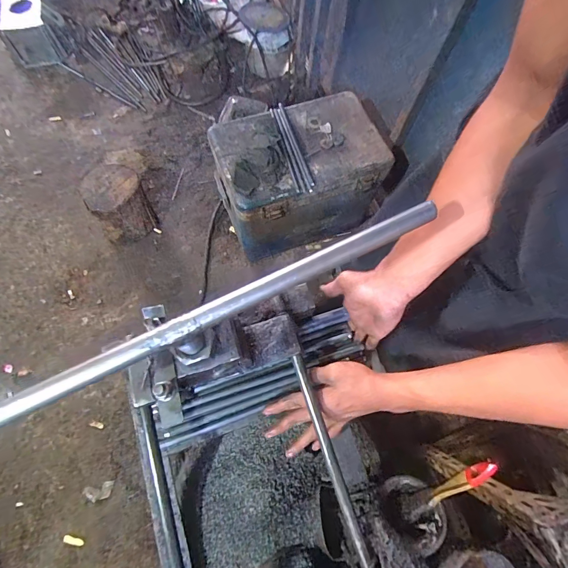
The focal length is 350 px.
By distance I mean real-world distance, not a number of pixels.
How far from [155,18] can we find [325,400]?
193.8cm

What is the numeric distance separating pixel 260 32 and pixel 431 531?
5.641 ft

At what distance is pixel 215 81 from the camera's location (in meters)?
1.621

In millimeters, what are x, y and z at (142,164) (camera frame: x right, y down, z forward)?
(-594, -501, 1447)

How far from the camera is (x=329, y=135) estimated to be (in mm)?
1053

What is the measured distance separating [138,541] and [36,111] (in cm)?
173.1

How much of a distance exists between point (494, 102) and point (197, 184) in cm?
125.9

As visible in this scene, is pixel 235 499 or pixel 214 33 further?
pixel 214 33

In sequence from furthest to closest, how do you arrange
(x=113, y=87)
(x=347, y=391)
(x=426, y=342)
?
(x=113, y=87)
(x=426, y=342)
(x=347, y=391)

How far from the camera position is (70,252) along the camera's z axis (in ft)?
4.250

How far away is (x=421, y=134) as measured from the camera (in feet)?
3.438

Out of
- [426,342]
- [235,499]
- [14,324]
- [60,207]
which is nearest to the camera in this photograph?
[426,342]

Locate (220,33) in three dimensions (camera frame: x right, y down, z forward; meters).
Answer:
(-0.296, -1.173, 1.620)

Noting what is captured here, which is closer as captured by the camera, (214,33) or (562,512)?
(562,512)

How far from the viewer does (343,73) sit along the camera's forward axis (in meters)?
1.510

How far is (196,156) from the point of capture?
148.4 cm

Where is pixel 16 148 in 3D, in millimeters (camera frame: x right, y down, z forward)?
(-1148, -584, 1487)

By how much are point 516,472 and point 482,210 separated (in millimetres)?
1154

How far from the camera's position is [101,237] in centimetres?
130.1

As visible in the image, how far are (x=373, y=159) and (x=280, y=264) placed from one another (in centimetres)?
51.7

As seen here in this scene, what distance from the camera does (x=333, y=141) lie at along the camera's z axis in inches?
41.33

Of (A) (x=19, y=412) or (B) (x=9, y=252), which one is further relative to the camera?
(B) (x=9, y=252)

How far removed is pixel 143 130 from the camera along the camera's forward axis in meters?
1.515
